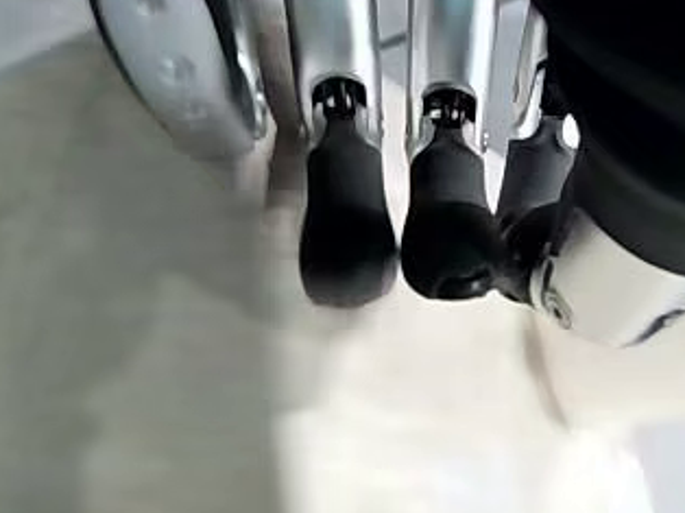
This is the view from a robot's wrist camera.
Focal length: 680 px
<question>Which one is more distant from the lens: the spot at pixel (x=14, y=483) or the spot at pixel (x=577, y=184)?</question>
<answer>the spot at pixel (x=14, y=483)</answer>
<question>Looking at this photo, what's the depth of the spot at pixel (x=496, y=470)?</question>
<answer>0.174 m</answer>
<question>Please compare the spot at pixel (x=62, y=125) and the spot at pixel (x=282, y=387) and say which is nearer to the camera.</question>
<answer>the spot at pixel (x=282, y=387)</answer>
<question>Find the distance between the spot at pixel (x=258, y=147) and the camera.</question>
<answer>0.134 m</answer>
<question>Would you say the spot at pixel (x=265, y=269) sits under 0.09 m away from the camera? Answer yes or no.</question>
<answer>no</answer>
<question>What distance separates the spot at pixel (x=577, y=184) from the spot at pixel (x=258, y=147)?</question>
<answer>0.068 m</answer>
